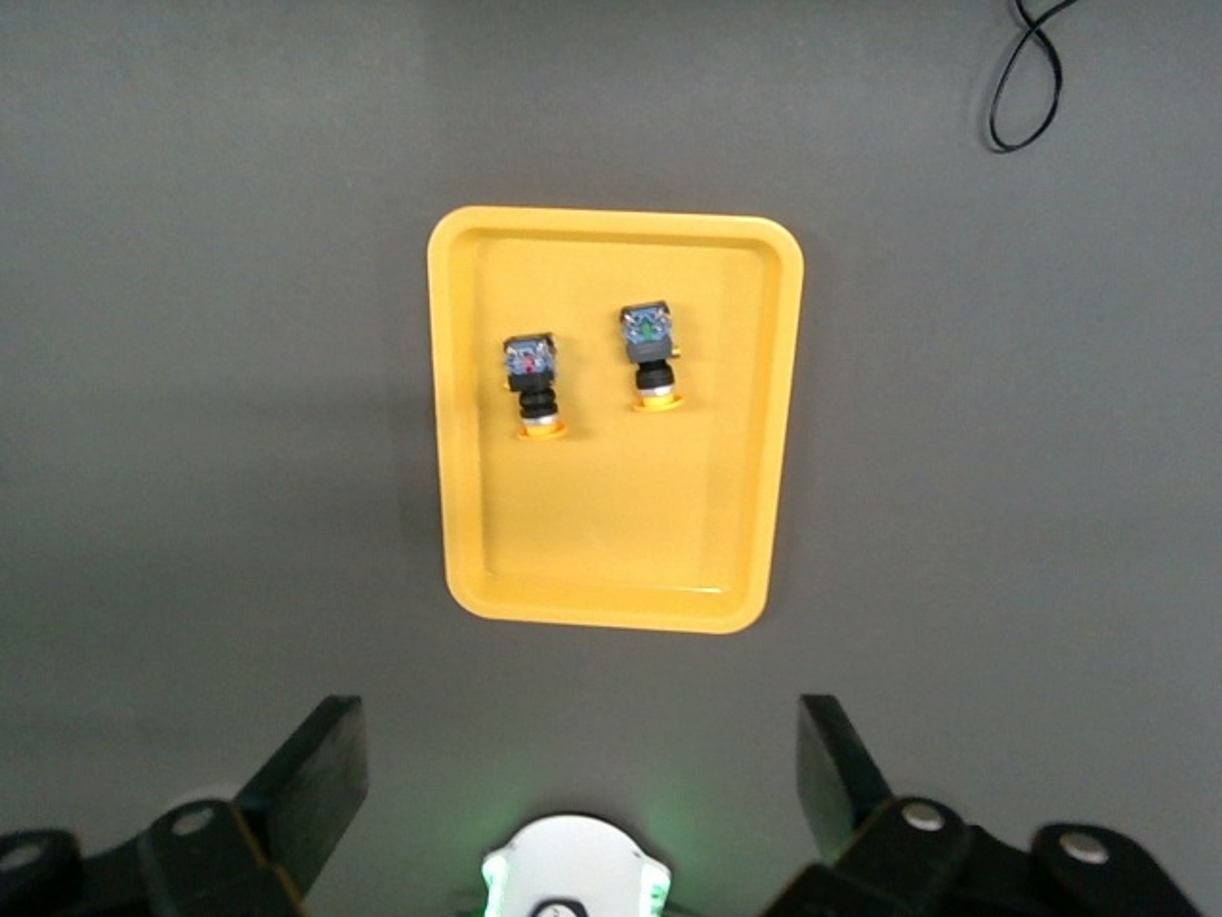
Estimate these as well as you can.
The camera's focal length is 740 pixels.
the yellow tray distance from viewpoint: 62 cm.
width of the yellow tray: 27 cm.
